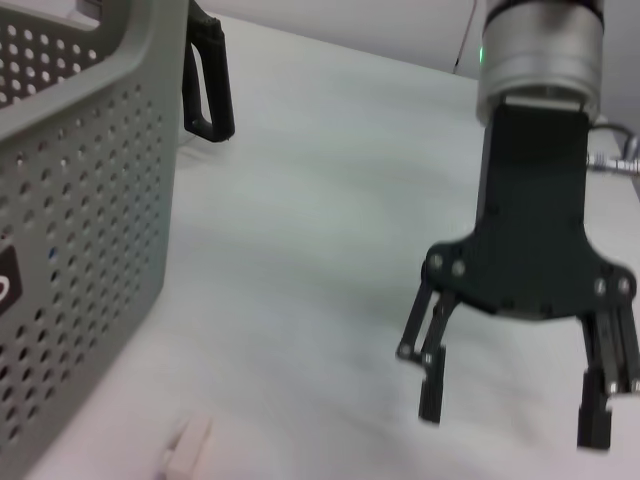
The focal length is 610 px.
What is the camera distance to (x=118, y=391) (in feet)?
0.946

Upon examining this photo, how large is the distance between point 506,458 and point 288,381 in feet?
0.367

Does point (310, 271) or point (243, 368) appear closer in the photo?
point (243, 368)

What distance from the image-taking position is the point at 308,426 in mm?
291

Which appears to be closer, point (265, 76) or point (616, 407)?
point (616, 407)

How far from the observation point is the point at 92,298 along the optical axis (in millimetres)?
249

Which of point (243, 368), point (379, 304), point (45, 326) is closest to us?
point (45, 326)

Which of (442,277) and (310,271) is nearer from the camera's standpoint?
(442,277)

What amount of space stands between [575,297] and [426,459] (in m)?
0.109

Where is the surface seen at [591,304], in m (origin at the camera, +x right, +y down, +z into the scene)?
(0.105, 0.023, 0.232)

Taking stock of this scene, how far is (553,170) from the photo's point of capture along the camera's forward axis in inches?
9.64

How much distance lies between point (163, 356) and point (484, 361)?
0.179m

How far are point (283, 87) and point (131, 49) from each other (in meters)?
0.452

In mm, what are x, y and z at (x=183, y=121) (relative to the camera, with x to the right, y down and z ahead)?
(-111, -105, 522)

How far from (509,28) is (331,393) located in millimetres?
189

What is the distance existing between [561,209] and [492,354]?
0.141 m

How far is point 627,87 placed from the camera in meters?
0.792

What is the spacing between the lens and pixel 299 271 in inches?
15.43

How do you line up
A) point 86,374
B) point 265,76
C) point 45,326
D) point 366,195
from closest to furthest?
point 45,326, point 86,374, point 366,195, point 265,76

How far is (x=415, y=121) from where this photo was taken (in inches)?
25.32

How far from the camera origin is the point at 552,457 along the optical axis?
0.302 meters

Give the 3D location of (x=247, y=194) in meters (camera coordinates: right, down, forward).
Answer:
(-0.050, -0.038, 0.462)

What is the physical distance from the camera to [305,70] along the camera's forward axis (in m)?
0.716
